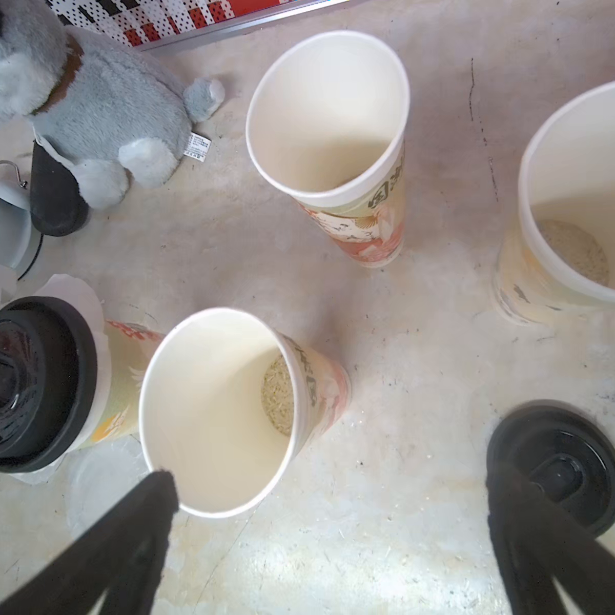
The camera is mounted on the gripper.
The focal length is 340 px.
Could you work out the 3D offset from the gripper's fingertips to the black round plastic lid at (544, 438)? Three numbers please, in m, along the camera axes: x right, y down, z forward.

(0.161, 0.044, 0.161)

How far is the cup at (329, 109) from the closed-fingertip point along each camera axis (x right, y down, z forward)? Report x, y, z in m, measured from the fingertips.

(0.001, -0.166, 0.126)

